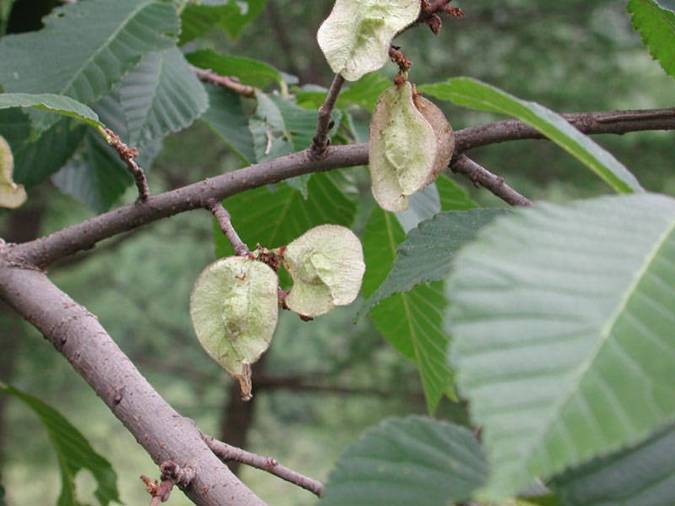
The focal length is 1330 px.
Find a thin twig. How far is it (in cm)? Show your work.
Pixel: (263, 465)
Endpoints: (204, 440), (322, 489)
Span in the image = √((322 − 204)² + (489 − 440)²) = 128 px
Actual span ≈ 2.4 cm
Distance = focal length × actual span ÷ span in the image = 1330 × 2.4 ÷ 128 = 24.9 cm
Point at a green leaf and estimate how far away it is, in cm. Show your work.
Pixel: (541, 123)
Endpoints: (423, 85), (641, 187)
Span in the image = √((641 − 423)² + (187 − 85)²) = 241 px
Actual span ≈ 3.7 cm
Distance = focal length × actual span ÷ span in the image = 1330 × 3.7 ÷ 241 = 20.4 cm
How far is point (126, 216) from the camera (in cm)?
27.5
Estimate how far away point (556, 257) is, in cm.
18.1
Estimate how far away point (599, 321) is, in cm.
17.3
